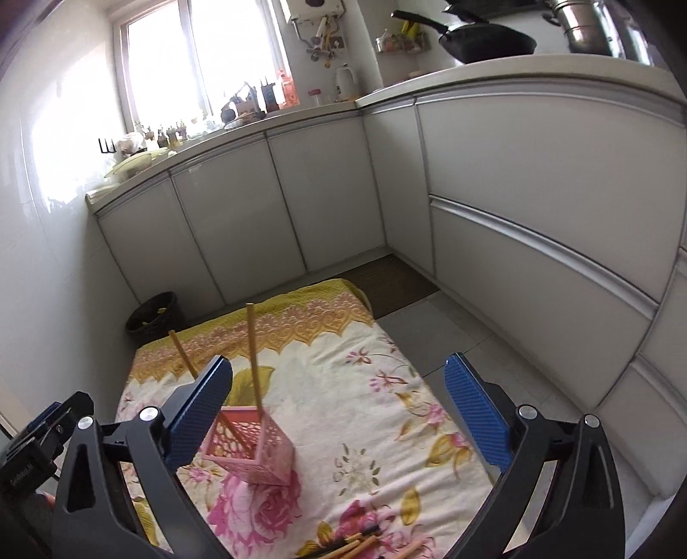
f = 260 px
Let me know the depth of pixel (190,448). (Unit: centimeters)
Estimated at 6.6 cm.
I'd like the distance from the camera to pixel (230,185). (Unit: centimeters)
Close to 91.3 cm.
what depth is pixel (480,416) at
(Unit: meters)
I'd estimate 0.074 m.
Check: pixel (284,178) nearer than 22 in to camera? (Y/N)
N.
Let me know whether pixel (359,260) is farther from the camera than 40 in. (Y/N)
Y.
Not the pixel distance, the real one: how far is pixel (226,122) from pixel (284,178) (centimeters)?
Approximately 72.0 cm.
